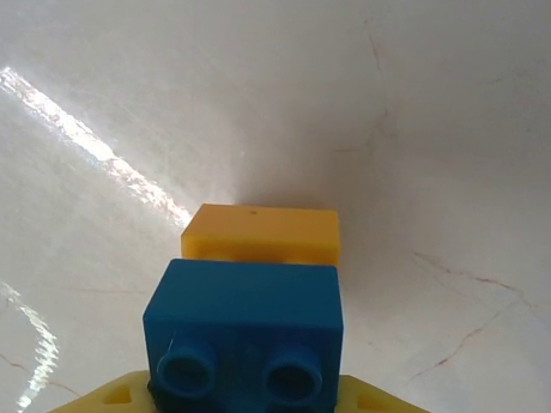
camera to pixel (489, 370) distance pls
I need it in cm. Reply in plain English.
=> Along the camera's viewing axis, pixel (489, 370) is 17 cm out.
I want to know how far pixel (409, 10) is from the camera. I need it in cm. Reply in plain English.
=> Pixel (409, 10) appears at a camera distance of 13 cm.
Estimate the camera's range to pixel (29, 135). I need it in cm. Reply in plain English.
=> From the lens, pixel (29, 135) is about 15 cm away.
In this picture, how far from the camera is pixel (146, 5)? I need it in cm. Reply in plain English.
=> The range from the camera to pixel (146, 5) is 13 cm.
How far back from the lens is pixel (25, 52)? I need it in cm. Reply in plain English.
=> Looking through the camera, pixel (25, 52) is about 14 cm away.
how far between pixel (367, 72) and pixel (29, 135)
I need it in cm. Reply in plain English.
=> Measured in 3D, the distance from pixel (367, 72) to pixel (29, 135) is 11 cm.
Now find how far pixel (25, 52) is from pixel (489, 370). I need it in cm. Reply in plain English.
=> The vector from pixel (489, 370) to pixel (25, 52) has a length of 18 cm.
